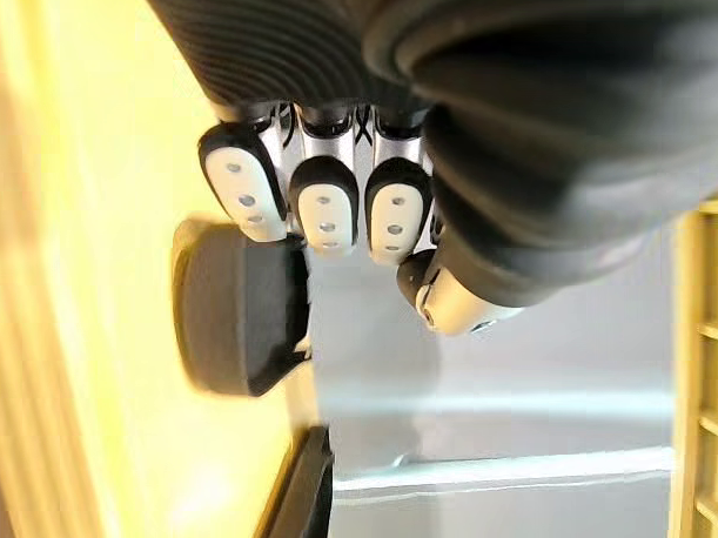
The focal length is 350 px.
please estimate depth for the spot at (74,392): 5.9 inches
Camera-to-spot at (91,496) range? 6.0 inches
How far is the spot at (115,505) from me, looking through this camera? 6.4 inches
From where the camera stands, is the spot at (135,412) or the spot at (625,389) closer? The spot at (135,412)
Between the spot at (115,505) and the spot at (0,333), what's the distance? 3.6 inches
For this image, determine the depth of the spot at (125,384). 7.1 inches
